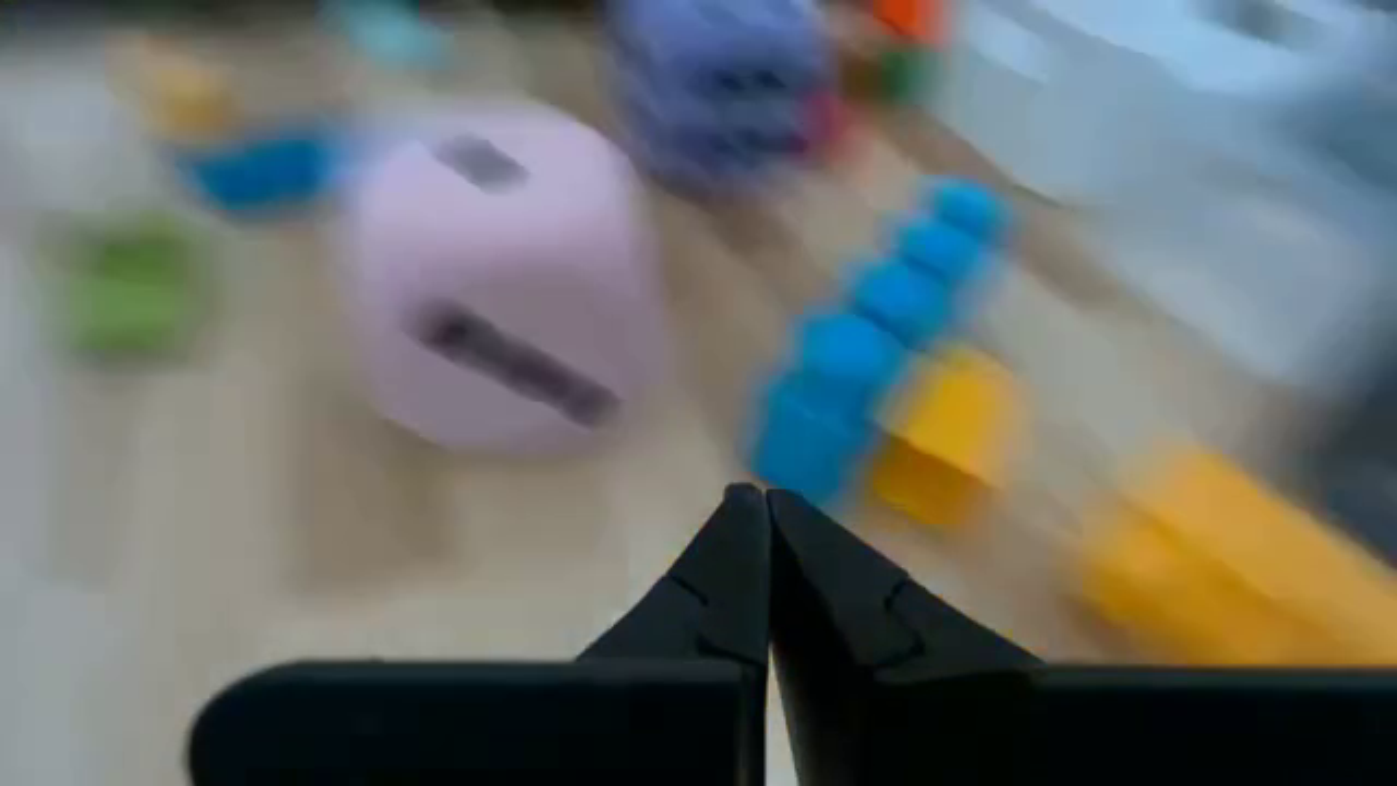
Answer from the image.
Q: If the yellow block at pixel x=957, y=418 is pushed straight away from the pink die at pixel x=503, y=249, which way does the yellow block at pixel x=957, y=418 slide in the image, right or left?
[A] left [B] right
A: [B] right
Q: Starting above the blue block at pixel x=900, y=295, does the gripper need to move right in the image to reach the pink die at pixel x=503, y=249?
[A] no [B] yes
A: [A] no
